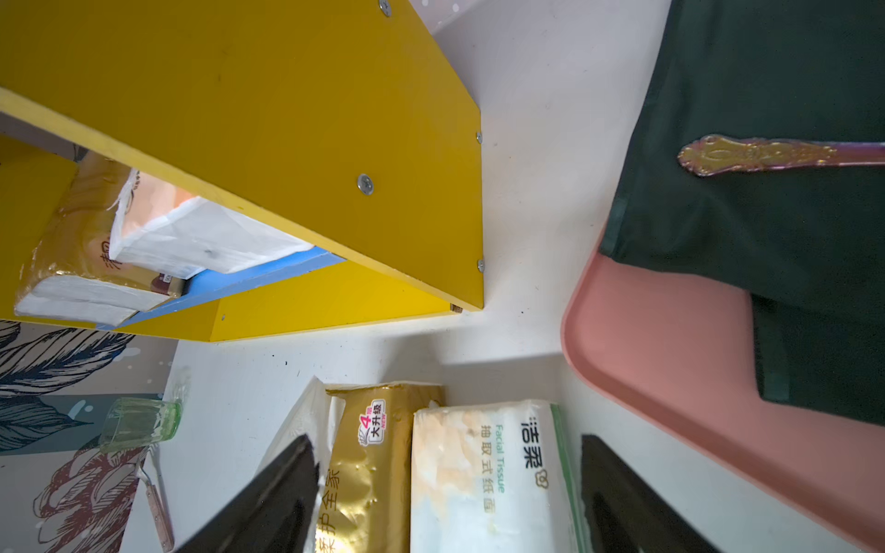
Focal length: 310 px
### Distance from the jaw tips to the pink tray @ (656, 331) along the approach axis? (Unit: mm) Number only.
91

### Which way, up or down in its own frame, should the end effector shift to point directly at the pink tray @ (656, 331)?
down

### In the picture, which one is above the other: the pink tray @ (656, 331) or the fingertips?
the pink tray @ (656, 331)

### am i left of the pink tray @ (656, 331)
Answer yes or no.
yes

